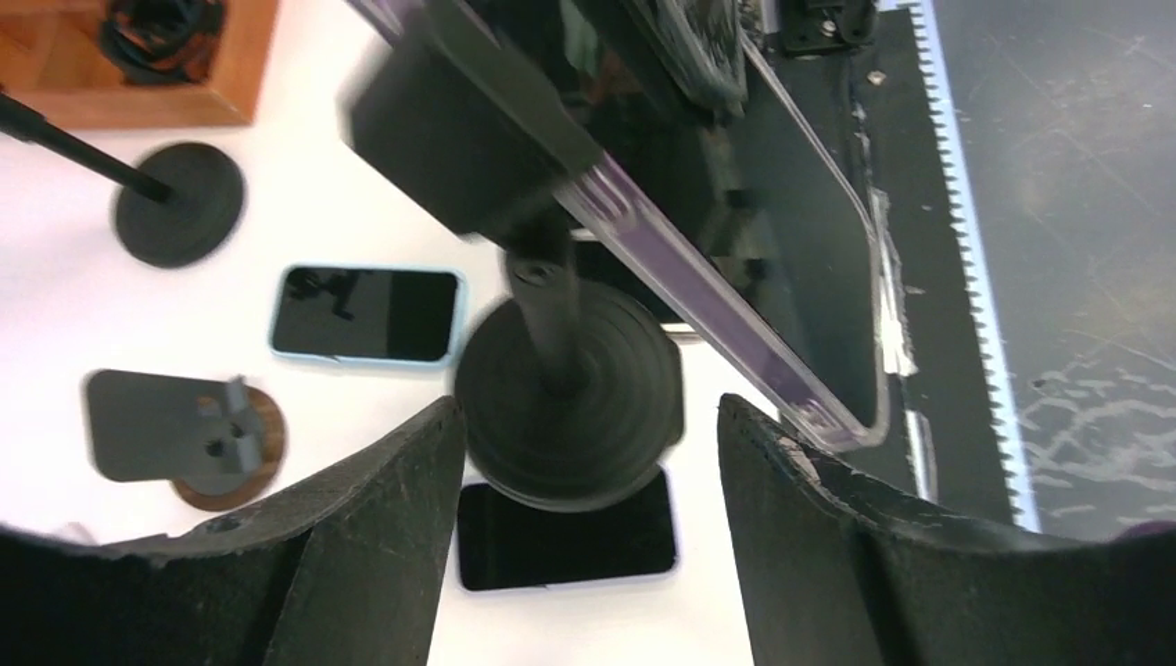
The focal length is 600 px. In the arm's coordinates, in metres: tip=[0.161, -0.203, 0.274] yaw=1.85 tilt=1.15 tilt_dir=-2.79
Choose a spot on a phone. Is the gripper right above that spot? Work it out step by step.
Phone: at (357, 315)
Where the gripper would land: (639, 449)
Offset right in the image: about -0.220 m
Offset up in the image: about 0.113 m
Image right, in the arm's axes = (cos(yaw), sin(yaw)) = (cos(1.85), sin(1.85)) = (-0.276, 0.961)
Image up, in the arm's axes = (-sin(yaw), cos(yaw)) = (-0.961, -0.276)
Move = offset right * image right + offset up * image up = -0.220 * (-0.276, 0.961) + 0.113 * (-0.961, -0.276) = (-0.048, -0.243) m
Target = tip + move = (0.161, -0.203) + (-0.048, -0.243) = (0.113, -0.446) m
Distance to move = sqrt((-0.048)^2 + (-0.243)^2) = 0.248 m
Lined up (within 0.02 m)? 0.248 >= 0.02, so no
